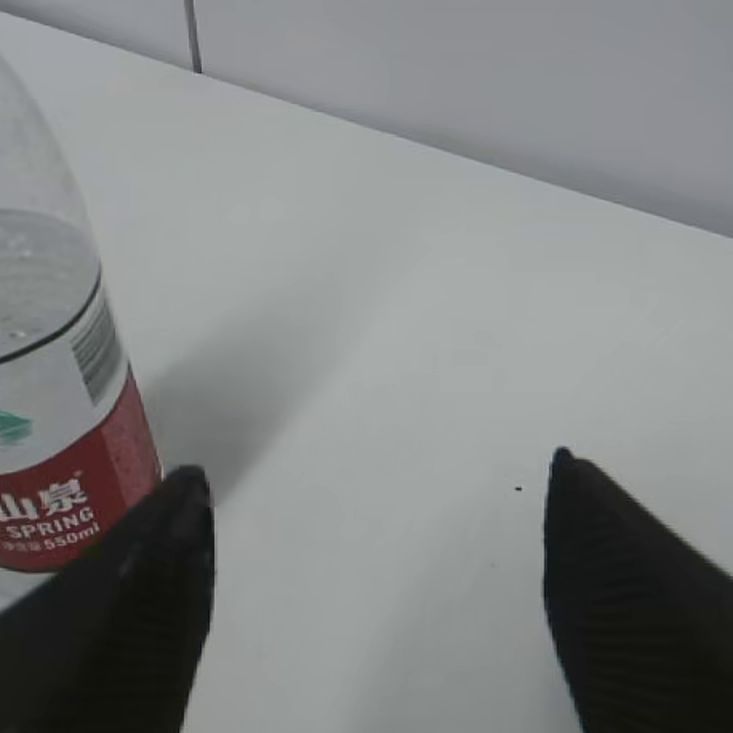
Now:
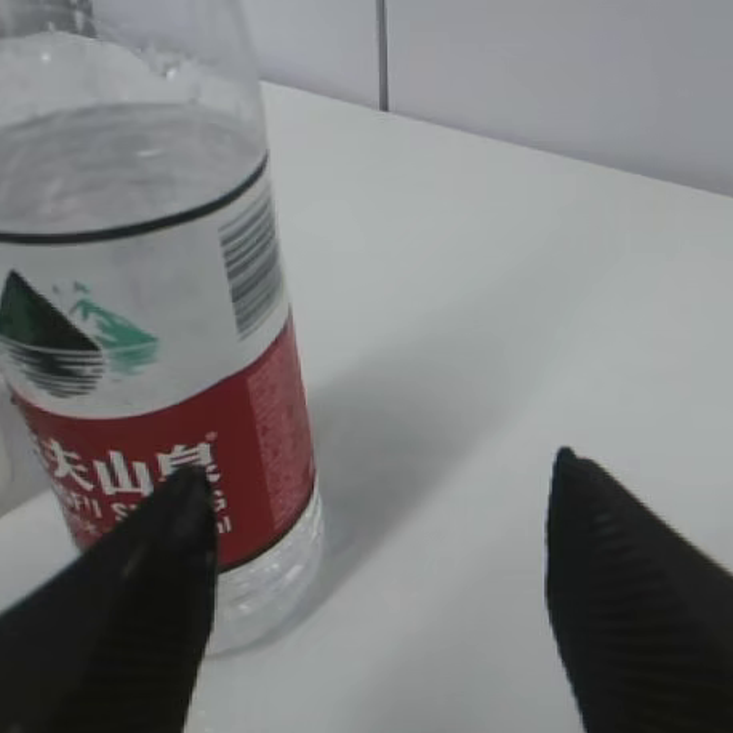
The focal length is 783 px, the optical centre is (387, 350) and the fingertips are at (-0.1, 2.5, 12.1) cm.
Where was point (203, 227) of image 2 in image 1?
[58, 344]
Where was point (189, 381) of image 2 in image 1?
[58, 442]
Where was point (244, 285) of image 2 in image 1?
[93, 369]
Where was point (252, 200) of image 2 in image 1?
[92, 312]
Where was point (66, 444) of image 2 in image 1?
out of view
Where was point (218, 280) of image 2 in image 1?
[73, 373]
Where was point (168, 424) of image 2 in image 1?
[45, 472]
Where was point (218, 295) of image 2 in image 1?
[74, 382]
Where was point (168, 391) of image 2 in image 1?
[43, 451]
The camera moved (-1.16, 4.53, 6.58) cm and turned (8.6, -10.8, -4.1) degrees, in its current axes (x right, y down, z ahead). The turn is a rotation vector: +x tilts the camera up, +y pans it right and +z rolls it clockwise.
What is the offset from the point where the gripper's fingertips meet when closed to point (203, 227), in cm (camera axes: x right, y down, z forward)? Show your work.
Match in image 1: (58, 344)
Lens distortion: small
With the camera's turn undone = (58, 344) rotated by (-8.6, 10.8, 4.1) degrees = (216, 442)
Parallax in y = 442 - 227 = 215 px
Pixels from centre = 442 - 350 = 92 px
Depth = (focal length × move down - pixels from centre × move ahead) / parallax = (783 × 4.53 - 92 × 6.58) / 215 = (3546.99 - 605.36) / 215 = 2941.63 / 215 = 13.7 cm
Right of the camera = (x - centre x) × depth / focal length = (203 - 387) × 13.7 / 783 = -3.2 cm
Down from the camera = (y - centre y) × depth / focal length = (227 - 350) × 13.7 / 783 = -2.2 cm
From the fingertips = (right, down, depth) - fingertips = (-3.2, -2.2, 13.7) - (-0.1, 2.5, 12.1) = (-3.1, -4.7, 1.6) cm
Between the fingers? no
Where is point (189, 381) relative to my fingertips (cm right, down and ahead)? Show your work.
Match in image 1: (58, 442)
Lens distortion: small
With the camera's turn undone = (58, 442) rotated by (-8.6, 10.8, 4.1) degrees = (205, 537)
Parallax in y = 537 - 381 = 156 px
Pixels from centre = 537 - 350 = 187 px
Depth = (focal length × move down - pixels from centre × move ahead) / parallax = (783 × 4.53 - 187 × 6.58) / 156 = (3546.99 - 1230.46) / 156 = 2316.53 / 156 = 14.8 cm
Right of the camera = (x - centre x) × depth / focal length = (189 - 387) × 14.8 / 783 = -3.7 cm
Down from the camera = (y - centre y) × depth / focal length = (381 - 350) × 14.8 / 783 = 0.6 cm
From the fingertips = (right, down, depth) - fingertips = (-3.7, 0.6, 14.8) - (-0.1, 2.5, 12.1) = (-3.6, -1.9, 2.7) cm
Between the fingers? no
